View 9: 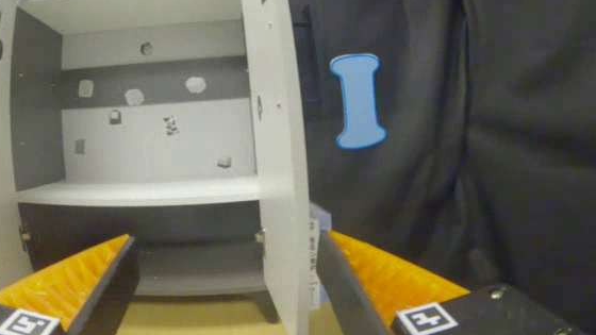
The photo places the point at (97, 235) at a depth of 30.5 in.
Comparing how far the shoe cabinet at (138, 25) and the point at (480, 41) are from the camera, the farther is the point at (480, 41).
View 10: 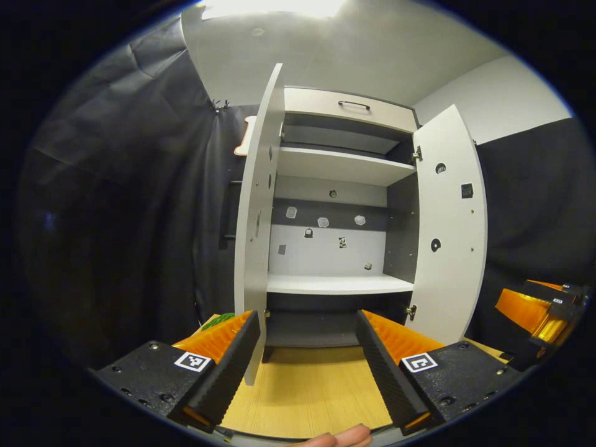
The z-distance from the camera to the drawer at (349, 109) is 21.6 in.
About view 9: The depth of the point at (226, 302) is 29.3 in.
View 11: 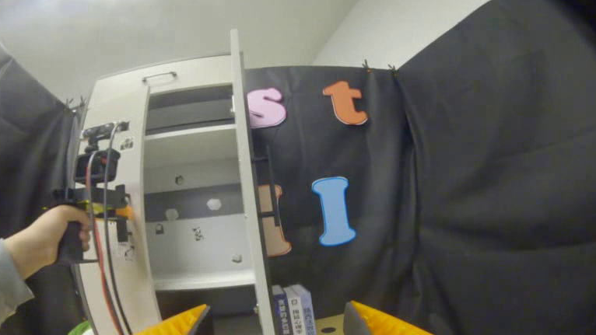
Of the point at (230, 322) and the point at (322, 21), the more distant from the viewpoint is the point at (322, 21).
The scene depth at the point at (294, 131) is 41.9 in.
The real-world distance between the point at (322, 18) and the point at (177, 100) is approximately 81.1 in.
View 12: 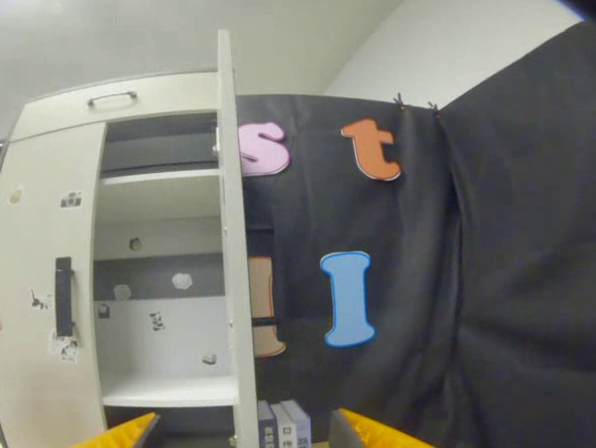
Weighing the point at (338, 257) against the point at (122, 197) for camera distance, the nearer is the point at (122, 197).
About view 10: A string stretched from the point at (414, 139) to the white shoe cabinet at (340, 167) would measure 11.7 in.
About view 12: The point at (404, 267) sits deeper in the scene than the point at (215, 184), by 13.0 in.
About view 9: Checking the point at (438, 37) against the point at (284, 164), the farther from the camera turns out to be the point at (438, 37).
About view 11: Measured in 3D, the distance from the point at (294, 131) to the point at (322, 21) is 71.5 in.
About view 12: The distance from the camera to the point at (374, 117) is 45.1 in.
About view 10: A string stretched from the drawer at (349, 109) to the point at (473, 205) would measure 20.0 in.
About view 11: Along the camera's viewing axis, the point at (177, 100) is 27.0 in out.
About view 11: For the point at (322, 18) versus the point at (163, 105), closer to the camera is the point at (163, 105).
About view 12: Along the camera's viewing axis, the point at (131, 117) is 21.0 in out.
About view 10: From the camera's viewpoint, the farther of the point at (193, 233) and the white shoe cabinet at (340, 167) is the point at (193, 233).
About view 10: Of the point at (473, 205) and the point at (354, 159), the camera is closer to the point at (473, 205).
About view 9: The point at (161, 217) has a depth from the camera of 32.7 in.
